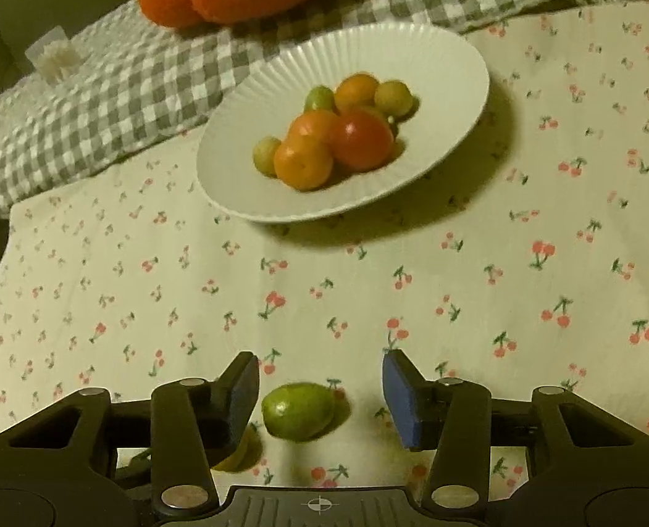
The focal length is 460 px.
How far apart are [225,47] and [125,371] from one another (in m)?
0.31

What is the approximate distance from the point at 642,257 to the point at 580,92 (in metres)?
0.14

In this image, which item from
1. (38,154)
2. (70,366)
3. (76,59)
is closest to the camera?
(70,366)

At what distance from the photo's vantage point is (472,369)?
200mm

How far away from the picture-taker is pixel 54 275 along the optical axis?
38.5cm

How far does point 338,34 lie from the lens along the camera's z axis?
358 millimetres

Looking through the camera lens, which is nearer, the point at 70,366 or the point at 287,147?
the point at 287,147

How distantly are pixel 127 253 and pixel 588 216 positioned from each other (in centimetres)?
33.5

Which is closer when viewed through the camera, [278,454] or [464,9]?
[278,454]

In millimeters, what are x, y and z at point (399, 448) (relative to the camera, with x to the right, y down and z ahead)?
(33, 82, 192)

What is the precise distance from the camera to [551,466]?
61mm

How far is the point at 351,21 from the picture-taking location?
0.37m

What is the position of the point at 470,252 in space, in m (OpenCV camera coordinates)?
(0.077, -0.006, 0.236)

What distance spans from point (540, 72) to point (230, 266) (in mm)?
268

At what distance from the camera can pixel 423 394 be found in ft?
0.32

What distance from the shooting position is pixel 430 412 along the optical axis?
0.09m

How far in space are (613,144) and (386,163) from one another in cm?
14.6

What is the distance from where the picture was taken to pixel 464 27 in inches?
13.21

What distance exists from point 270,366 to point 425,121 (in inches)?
7.13

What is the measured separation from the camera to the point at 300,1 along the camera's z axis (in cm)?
36.4

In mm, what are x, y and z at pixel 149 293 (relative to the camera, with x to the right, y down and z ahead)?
(-127, 22, 318)

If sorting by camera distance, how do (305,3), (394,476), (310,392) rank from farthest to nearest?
(305,3), (310,392), (394,476)

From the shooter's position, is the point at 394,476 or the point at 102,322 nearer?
the point at 394,476
